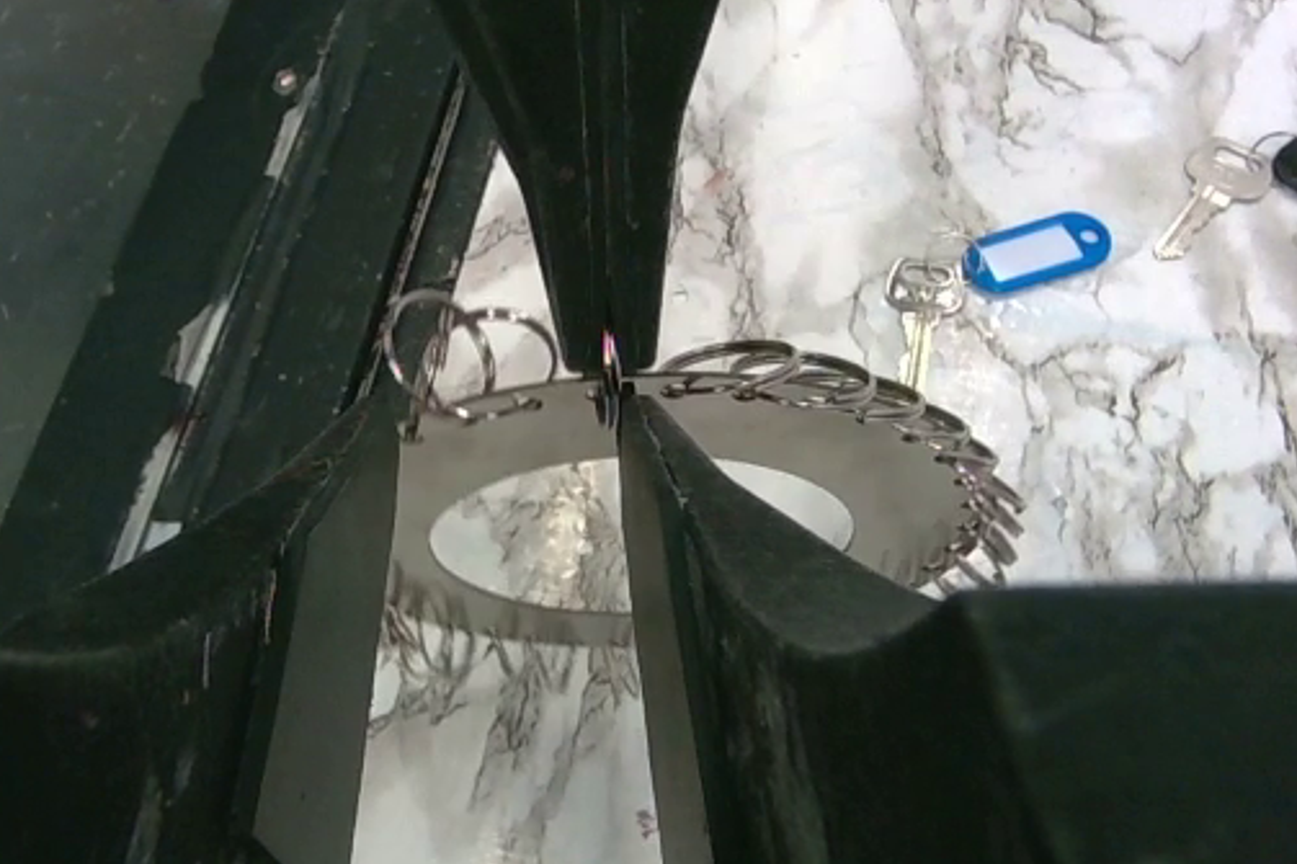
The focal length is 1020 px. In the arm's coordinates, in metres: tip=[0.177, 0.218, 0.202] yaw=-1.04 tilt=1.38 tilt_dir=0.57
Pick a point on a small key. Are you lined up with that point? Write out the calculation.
Small key: at (1228, 176)
Going straight down, the gripper lands at: (536, 469)
Offset right in the picture ≈ 0.206 m
Offset up in the picture ≈ 0.140 m
Picture right, in the arm's axes = (cos(yaw), sin(yaw)) = (cos(-1.04), sin(-1.04)) = (0.506, -0.862)
Picture up, in the arm's axes = (-sin(yaw), cos(yaw)) = (0.862, 0.506)
Move = offset right × picture right + offset up × picture up = 0.206 × (0.506, -0.862) + 0.140 × (0.862, 0.506) = (0.225, -0.107) m
New position = tip + move = (0.177, 0.218) + (0.225, -0.107) = (0.402, 0.111) m
Distance to move = √(0.225² + (-0.107)²) = 0.249 m
Lined up (within 0.02 m)? 0.249 ≥ 0.02, so no
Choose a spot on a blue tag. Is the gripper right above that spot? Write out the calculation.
Blue tag: at (1050, 248)
Going straight down, the gripper lands at: (536, 469)
Offset right in the picture ≈ 0.143 m
Offset up in the picture ≈ 0.119 m
Picture right, in the arm's axes = (cos(yaw), sin(yaw)) = (cos(-1.04), sin(-1.04)) = (0.506, -0.862)
Picture up, in the arm's axes = (-sin(yaw), cos(yaw)) = (0.862, 0.506)
Move = offset right × picture right + offset up × picture up = 0.143 × (0.506, -0.862) + 0.119 × (0.862, 0.506) = (0.175, -0.063) m
New position = tip + move = (0.177, 0.218) + (0.175, -0.063) = (0.352, 0.155) m
Distance to move = √(0.175² + (-0.063)²) = 0.186 m
Lined up (within 0.02 m)? 0.186 ≥ 0.02, so no
